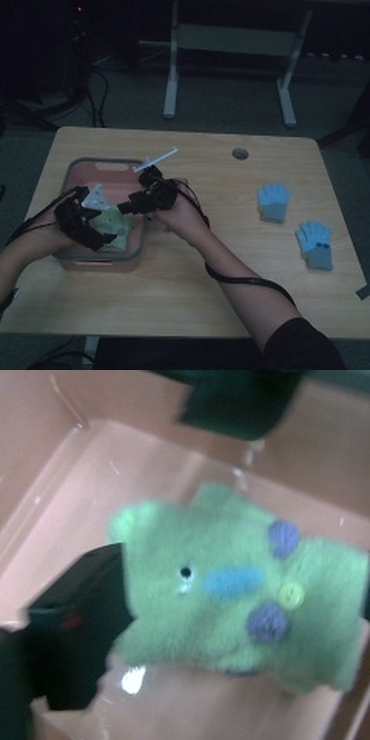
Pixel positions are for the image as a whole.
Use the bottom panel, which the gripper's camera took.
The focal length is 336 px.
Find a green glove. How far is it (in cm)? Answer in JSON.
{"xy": [236, 594], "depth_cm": 13.3}
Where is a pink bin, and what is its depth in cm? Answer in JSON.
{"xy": [5, 515], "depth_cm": 21.7}
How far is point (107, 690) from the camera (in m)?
0.174
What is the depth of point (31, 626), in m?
0.065
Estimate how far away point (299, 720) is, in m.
0.156
